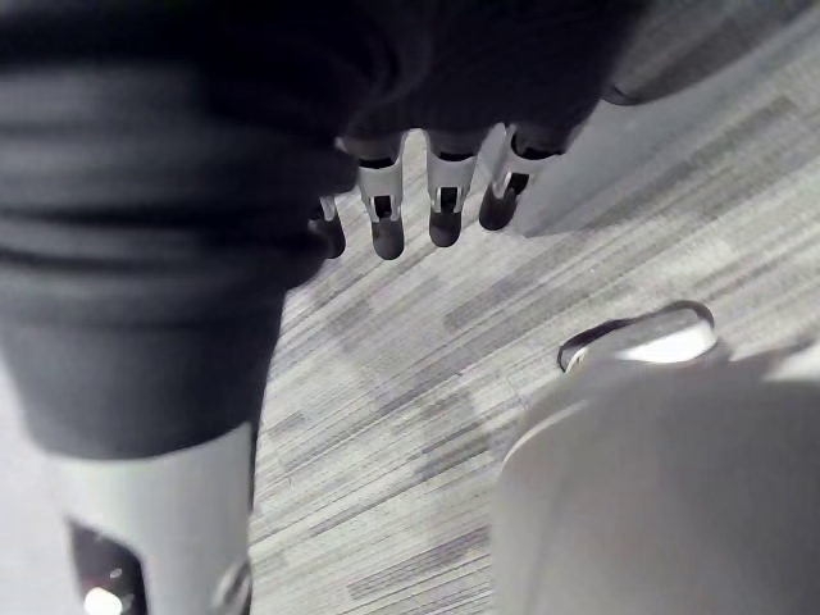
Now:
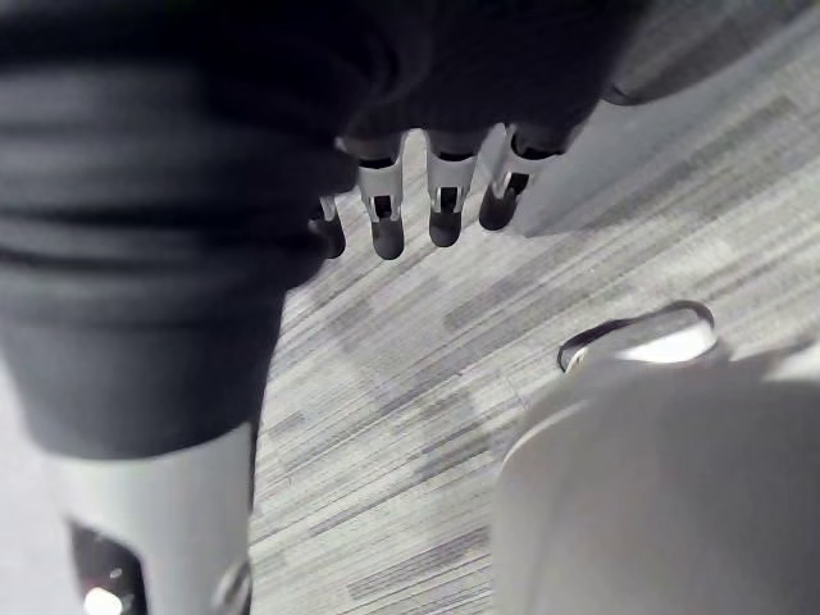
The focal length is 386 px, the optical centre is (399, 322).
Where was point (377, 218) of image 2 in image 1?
on the gripper
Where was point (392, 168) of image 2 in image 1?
on the gripper
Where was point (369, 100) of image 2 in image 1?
on the gripper
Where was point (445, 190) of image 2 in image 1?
on the gripper
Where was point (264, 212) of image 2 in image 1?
on the gripper
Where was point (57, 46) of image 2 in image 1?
on the gripper
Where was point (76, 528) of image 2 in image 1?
on the gripper
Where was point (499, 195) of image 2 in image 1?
on the gripper
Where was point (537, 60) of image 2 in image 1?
on the gripper
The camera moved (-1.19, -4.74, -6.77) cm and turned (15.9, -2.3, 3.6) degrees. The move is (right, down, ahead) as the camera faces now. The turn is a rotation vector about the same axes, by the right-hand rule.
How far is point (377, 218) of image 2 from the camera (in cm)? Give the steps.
In image 1: it moves with the camera, so can't triangulate
Depth by eye ≈ 17.5 cm
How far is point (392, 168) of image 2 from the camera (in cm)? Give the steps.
In image 1: it moves with the camera, so can't triangulate
Depth by eye ≈ 13.6 cm
